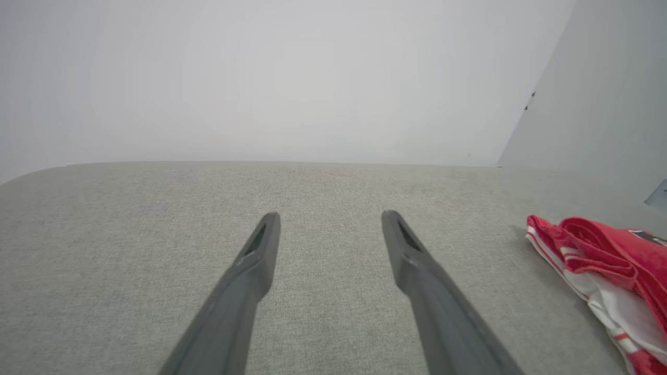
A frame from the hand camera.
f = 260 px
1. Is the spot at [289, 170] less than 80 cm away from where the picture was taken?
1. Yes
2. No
1
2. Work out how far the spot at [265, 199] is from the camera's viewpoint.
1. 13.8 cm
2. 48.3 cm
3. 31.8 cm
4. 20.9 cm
3
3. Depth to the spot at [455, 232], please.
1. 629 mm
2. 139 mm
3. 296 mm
3
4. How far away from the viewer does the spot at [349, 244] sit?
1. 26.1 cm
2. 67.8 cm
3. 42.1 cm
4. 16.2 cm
1
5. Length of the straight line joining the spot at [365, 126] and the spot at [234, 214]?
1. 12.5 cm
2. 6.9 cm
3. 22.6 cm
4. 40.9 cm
4
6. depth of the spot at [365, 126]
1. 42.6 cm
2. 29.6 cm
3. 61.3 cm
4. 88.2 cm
3
